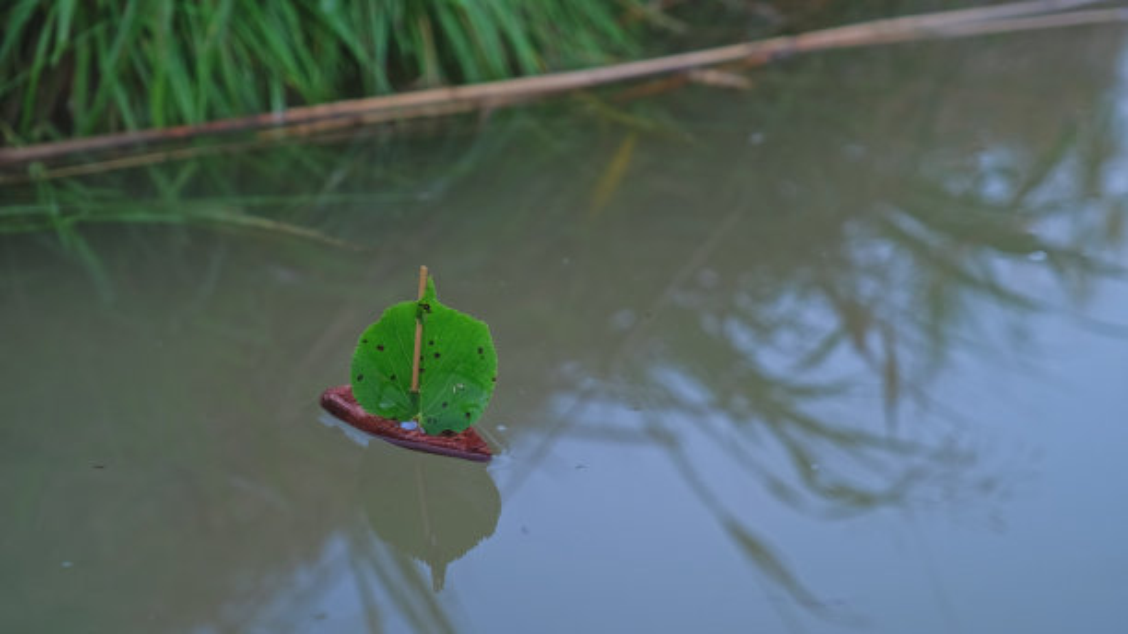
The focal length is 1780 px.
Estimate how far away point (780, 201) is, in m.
1.282
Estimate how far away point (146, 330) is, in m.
1.112
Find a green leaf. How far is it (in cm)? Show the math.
Pixel: (439, 365)
Edges: (352, 356), (496, 375)
Apparent size = sqrt((496 - 352)^2 + (375 - 356)^2) = 145 px
Real size: about 7.8 cm
Distance = focal length * real size / apparent size = 1780 * 7.8 / 145 = 95.8 cm
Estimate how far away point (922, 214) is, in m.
1.254
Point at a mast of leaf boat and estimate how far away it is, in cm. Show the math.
Pixel: (419, 336)
Edges: (419, 424), (423, 266)
Apparent size = sqrt((423 - 419)^2 + (424 - 266)^2) = 158 px
Real size: about 8.2 cm
Distance = focal length * real size / apparent size = 1780 * 8.2 / 158 = 92.4 cm
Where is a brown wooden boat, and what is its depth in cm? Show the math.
Pixel: (402, 435)
Edges: (321, 400), (489, 457)
Apparent size = sqrt((489 - 321)^2 + (457 - 400)^2) = 177 px
Real size: about 9.7 cm
Distance = focal length * real size / apparent size = 1780 * 9.7 / 177 = 97.5 cm
